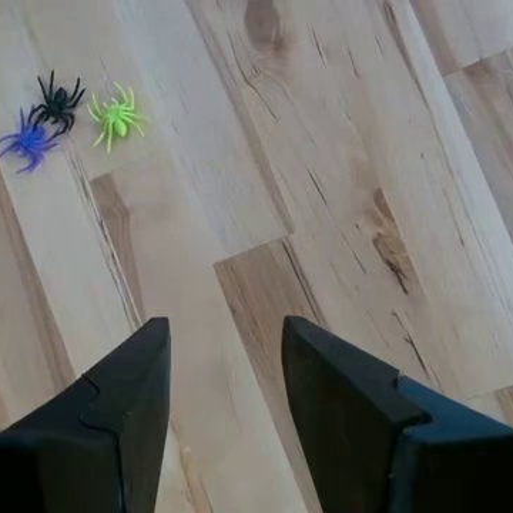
To approach the small purple spider at pixel [32, 143] from the side away from the green spider at pixel [117, 118], do I come in from the right or left, in the camera view?
(A) left (B) right
Answer: (A)
Which side of the small purple spider at pixel [32, 143] is the midpoint between the green spider at pixel [117, 118] and the small purple spider at pixel [32, 143], right or left?
(A) right (B) left
Answer: (A)
Is the black spider at pixel [57, 104] more or less of a hazard to an arm working on the right side of the view than to one on the left?
(A) more (B) less
Answer: (B)
If this photo were flipped top-to-bottom, on which side of centre would the black spider at pixel [57, 104] be: left or right?
(A) right (B) left
Answer: (B)
